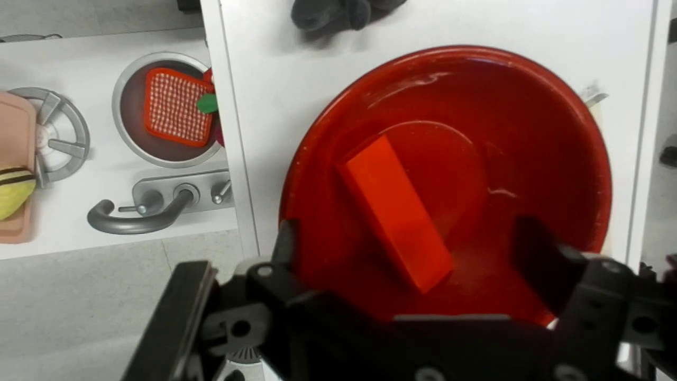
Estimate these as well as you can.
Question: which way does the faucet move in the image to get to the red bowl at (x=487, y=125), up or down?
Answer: Up.

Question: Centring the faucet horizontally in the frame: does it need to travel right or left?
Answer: Right.

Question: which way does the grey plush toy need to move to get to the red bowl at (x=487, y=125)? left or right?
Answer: Right.

